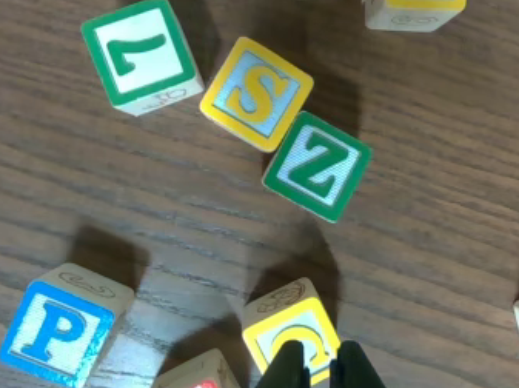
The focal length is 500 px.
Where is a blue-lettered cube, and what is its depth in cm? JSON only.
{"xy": [74, 302], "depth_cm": 16.7}
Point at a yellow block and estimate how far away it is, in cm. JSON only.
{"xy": [298, 314], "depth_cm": 17.6}
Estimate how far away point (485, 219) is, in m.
0.215
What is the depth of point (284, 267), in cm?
20.5
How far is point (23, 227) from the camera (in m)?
0.192
